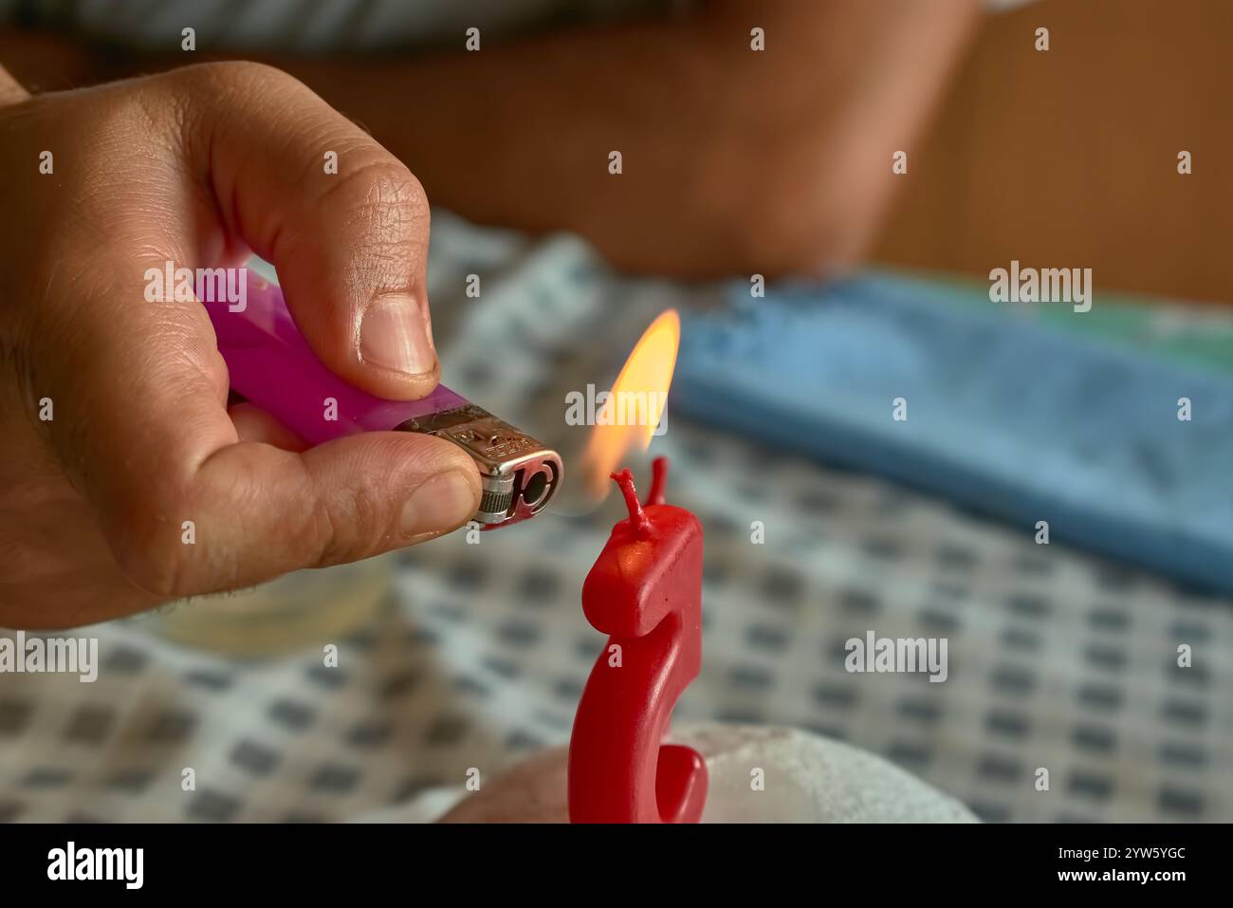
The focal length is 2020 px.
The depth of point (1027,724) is 16.5 in.
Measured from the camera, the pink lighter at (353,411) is 11.6 in away.
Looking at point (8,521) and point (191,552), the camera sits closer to point (191,552).
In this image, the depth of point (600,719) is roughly 11.6 in.
